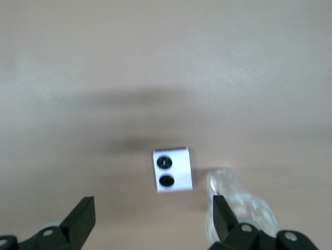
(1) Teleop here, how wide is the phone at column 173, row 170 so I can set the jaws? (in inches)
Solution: 2.9 inches
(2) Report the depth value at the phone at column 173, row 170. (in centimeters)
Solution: 40.5 centimeters
